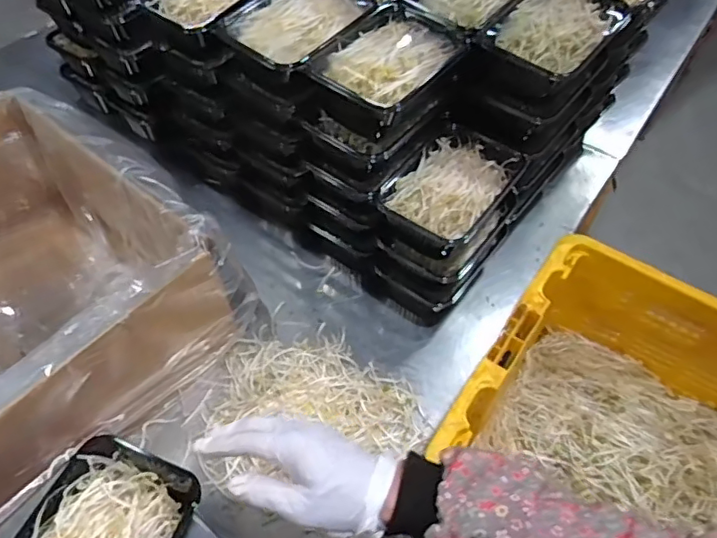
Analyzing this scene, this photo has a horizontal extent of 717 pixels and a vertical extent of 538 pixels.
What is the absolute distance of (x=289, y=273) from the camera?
2.775 ft

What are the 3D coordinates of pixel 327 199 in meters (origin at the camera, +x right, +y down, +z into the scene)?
(-0.042, -0.092, 0.760)

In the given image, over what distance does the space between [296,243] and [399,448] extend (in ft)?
1.147

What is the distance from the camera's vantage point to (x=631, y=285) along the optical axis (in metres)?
0.785

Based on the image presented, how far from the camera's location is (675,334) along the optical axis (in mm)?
806

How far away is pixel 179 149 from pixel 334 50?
0.392 metres

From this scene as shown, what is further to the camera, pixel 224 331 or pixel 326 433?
pixel 224 331

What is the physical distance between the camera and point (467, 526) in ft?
1.273

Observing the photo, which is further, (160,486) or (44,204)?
(44,204)

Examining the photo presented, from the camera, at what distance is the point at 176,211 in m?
0.631

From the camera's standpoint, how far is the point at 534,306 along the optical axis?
71.2cm

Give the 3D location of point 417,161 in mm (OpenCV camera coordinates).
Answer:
(72, -133, 711)

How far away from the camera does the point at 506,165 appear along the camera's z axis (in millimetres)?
721

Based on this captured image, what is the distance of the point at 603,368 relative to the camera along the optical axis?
0.869 m

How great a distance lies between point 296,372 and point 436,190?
287 mm

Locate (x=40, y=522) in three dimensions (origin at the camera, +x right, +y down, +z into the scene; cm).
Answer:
(-26.9, 21.4, 47.7)

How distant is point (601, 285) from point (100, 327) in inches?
25.48

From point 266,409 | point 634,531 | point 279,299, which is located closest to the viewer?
point 634,531

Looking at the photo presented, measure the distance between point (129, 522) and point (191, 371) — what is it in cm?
23.5

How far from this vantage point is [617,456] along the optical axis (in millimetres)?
792

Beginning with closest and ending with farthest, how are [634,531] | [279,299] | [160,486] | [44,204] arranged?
[634,531] < [160,486] < [279,299] < [44,204]

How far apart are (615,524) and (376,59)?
1.598 ft

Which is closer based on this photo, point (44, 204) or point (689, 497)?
point (689, 497)
